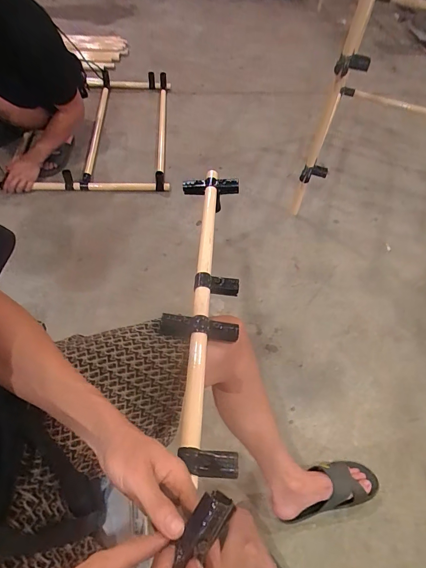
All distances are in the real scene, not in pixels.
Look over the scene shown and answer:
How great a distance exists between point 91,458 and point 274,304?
790 mm

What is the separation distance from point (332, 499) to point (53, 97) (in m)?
1.462

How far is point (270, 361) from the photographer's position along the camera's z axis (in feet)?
3.423

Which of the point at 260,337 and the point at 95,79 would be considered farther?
the point at 95,79

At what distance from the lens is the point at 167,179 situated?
1.419 metres

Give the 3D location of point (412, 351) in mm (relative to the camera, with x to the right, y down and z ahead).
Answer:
(630, 215, 1104)

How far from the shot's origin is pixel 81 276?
117.1cm

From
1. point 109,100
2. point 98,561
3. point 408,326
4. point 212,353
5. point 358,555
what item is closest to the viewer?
point 98,561

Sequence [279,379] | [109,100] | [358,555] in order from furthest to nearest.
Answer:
[109,100] > [279,379] > [358,555]

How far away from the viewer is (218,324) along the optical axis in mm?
589

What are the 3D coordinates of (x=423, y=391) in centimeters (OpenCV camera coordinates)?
(62.4, 32.0, 103.5)

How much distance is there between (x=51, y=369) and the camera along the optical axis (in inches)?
15.67

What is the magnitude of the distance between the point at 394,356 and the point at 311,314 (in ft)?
0.923

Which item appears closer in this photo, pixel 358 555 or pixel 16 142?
pixel 358 555

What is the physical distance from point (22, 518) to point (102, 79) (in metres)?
1.849

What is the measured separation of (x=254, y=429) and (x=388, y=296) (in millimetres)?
786

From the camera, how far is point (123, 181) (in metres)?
1.424

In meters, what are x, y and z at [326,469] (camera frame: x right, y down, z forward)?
(0.271, 0.442, 0.832)

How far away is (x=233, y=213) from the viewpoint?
1327 mm

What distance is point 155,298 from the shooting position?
1139 millimetres

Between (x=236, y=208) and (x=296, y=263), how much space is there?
31.0 cm

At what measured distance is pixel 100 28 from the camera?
2126 millimetres

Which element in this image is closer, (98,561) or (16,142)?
(98,561)
